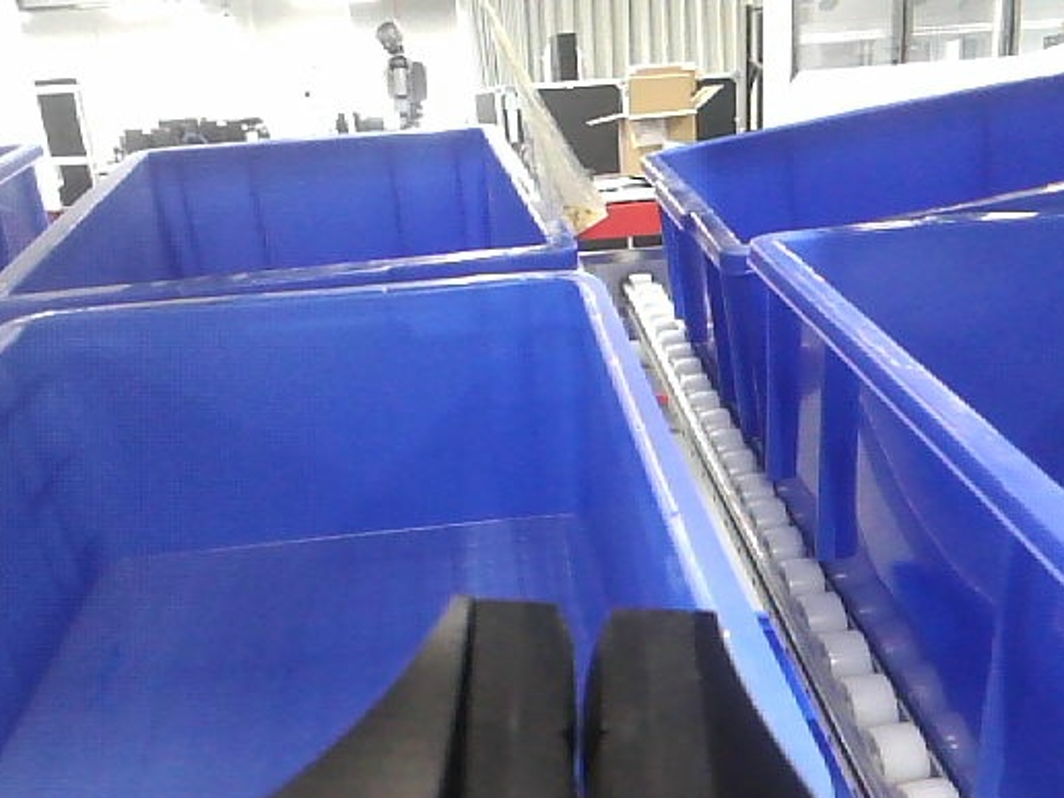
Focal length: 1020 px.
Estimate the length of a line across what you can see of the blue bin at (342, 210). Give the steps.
Real span ≈ 34.7 cm
Edges: (40, 239), (530, 193)
Span in the image = √((530 - 40)² + (239 - 193)²) = 492 px
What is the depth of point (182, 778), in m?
0.459
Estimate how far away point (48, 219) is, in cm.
100.9
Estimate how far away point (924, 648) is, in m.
0.454
